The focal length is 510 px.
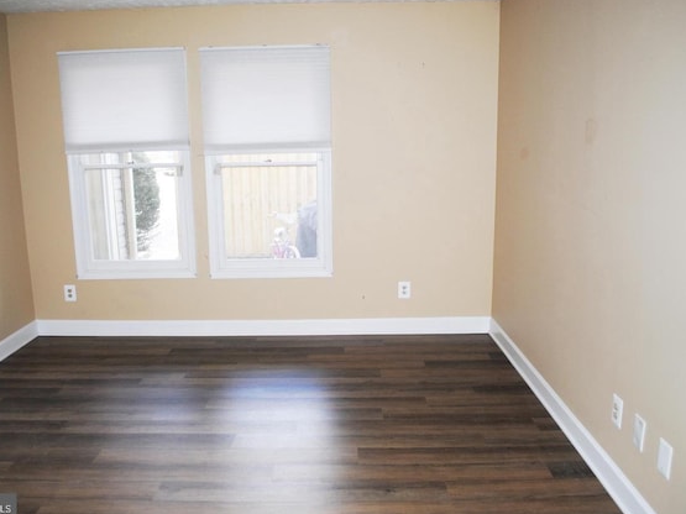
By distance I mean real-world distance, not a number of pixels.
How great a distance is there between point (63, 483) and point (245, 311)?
1.88 m

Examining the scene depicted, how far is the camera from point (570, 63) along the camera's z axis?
254 cm

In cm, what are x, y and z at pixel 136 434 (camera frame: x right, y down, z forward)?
(-108, 92, 261)

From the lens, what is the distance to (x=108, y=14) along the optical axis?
3546 mm

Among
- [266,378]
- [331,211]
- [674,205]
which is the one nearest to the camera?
[674,205]

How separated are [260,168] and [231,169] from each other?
0.22 m

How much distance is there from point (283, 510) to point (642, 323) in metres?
1.59

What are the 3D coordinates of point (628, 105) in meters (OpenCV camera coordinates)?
(1.12, -0.59, 2.02)

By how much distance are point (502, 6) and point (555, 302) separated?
6.92 ft

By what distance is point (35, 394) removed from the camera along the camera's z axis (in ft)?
9.96

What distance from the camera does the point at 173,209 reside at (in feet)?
12.6

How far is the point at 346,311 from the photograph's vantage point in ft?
13.0

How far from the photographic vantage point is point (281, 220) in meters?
3.90

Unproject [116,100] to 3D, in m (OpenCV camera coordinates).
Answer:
(-1.64, -1.14, 3.63)

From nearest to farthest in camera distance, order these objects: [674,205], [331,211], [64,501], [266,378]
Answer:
1. [674,205]
2. [64,501]
3. [266,378]
4. [331,211]

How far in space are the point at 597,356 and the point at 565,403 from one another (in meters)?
0.46

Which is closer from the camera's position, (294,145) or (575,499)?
(575,499)

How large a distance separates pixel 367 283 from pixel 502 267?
99cm

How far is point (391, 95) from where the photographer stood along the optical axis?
12.0 ft

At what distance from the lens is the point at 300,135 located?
3.68 m

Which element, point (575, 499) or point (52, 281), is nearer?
point (575, 499)

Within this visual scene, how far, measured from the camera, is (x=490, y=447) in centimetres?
248

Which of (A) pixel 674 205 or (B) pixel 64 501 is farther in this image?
(B) pixel 64 501
